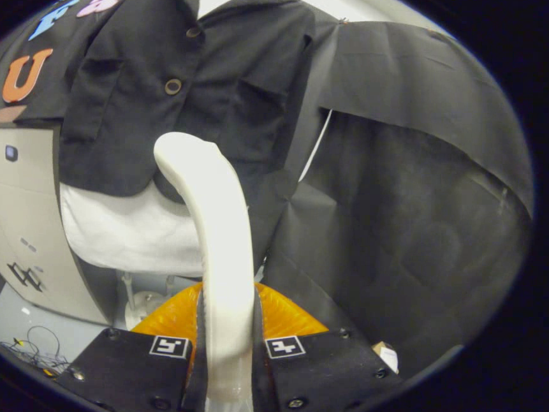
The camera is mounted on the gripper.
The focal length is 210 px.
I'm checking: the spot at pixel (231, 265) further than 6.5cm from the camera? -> yes
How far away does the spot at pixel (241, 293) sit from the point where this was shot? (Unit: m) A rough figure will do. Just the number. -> 0.10
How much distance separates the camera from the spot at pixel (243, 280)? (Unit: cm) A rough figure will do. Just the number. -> 11
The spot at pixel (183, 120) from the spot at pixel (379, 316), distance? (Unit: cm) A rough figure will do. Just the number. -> 89
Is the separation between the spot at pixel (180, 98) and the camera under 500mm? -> yes
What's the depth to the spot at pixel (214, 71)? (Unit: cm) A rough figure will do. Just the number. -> 24
